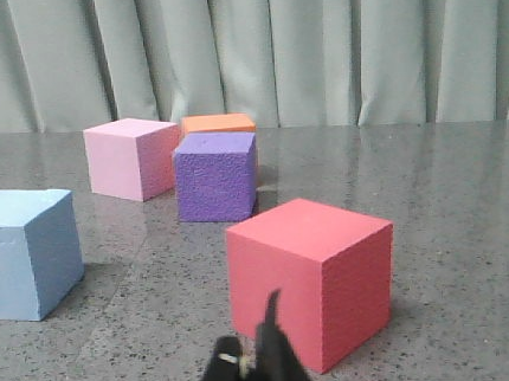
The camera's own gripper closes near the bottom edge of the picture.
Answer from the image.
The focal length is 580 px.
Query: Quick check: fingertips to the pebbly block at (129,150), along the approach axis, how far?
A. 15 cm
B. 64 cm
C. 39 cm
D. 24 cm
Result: C.
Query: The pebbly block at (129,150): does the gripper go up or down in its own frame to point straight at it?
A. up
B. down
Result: B.
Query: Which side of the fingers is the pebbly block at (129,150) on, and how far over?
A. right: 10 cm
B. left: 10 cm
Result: B.
